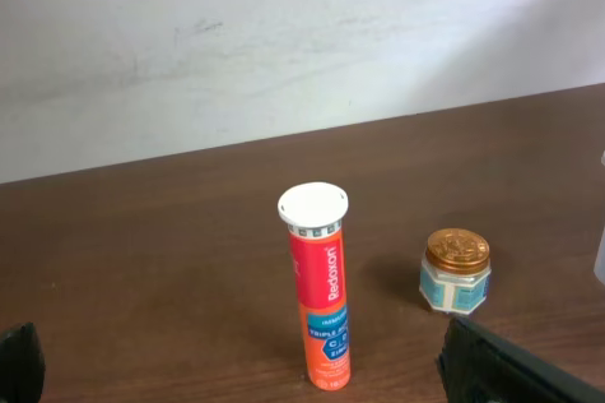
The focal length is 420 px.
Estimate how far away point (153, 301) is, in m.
0.363
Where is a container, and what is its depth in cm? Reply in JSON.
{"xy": [313, 203], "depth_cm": 20.0}
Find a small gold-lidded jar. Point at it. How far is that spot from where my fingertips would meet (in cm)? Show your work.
Where the fingertips would meet: at (241, 342), depth ≈ 9.5 cm
Small gold-lidded jar: at (455, 267), depth ≈ 27.2 cm
Ahead = object depth − fingertip depth = 27.2 − 9.5 = 17.7 cm
Right of the fingertips ≈ 13.9 cm
Down from the fingertips ≈ 1.3 cm
Straight-line distance = √(ahead² + right² + down²) = √(17.7² + 13.9² + 1.3²) = 22.5 cm
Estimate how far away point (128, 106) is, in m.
0.611
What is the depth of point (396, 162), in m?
0.499
